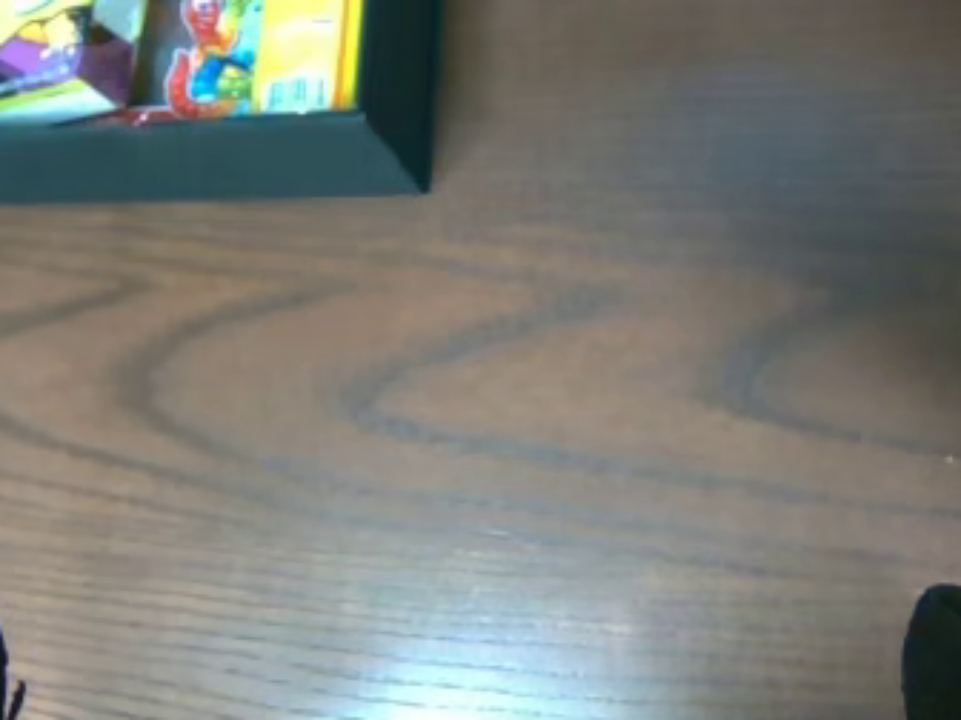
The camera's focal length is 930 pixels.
Question: How far forward is the box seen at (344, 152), measured from the fingertips along where the gripper points?
Answer: Approximately 10.3 inches.

Question: With respect to the gripper, is the box located on the left or on the right?
Answer: Should be left.

